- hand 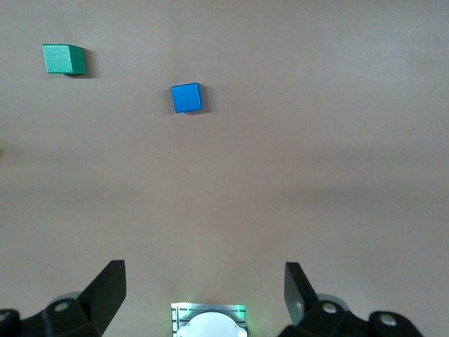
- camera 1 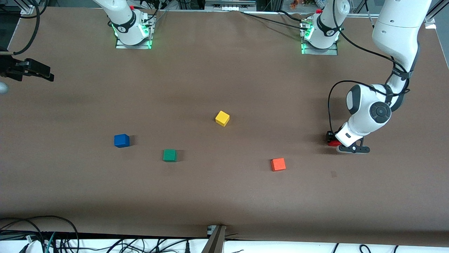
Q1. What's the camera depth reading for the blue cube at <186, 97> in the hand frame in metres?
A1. 0.515

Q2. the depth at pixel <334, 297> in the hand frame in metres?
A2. 0.702

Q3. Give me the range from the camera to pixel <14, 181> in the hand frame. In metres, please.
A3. 0.612

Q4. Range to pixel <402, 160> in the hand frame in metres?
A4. 0.594

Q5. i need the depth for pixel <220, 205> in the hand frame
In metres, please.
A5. 0.628

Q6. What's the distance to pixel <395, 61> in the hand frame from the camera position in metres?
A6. 0.535

